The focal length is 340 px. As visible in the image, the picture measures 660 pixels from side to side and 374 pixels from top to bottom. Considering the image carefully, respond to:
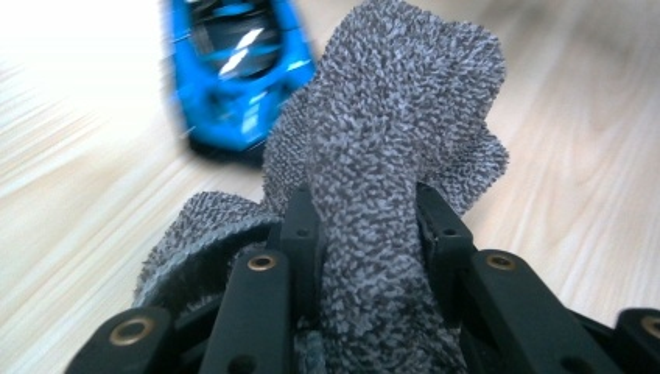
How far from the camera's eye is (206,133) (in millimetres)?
142

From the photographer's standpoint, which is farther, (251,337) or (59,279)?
(59,279)

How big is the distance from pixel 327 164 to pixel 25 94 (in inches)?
6.58

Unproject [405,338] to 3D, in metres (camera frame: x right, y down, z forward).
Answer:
(0.015, 0.031, 0.069)

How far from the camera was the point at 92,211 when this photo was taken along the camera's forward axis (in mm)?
137

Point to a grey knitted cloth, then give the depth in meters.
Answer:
(389, 147), 0.086 meters

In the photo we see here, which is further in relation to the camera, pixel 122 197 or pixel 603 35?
pixel 603 35

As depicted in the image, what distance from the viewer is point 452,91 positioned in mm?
98

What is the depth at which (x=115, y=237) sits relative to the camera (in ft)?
0.44

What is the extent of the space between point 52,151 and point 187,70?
0.230ft

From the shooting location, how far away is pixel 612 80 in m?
0.22

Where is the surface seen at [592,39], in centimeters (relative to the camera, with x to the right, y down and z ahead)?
(18.4, -10.4, 23.5)

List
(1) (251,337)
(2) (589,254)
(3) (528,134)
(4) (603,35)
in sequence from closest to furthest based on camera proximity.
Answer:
1. (1) (251,337)
2. (2) (589,254)
3. (3) (528,134)
4. (4) (603,35)

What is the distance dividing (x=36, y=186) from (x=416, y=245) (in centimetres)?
15.5

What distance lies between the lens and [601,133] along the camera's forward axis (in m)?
0.19

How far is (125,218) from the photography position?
5.40 inches

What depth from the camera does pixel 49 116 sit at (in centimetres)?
15.6

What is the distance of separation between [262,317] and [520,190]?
0.508 ft
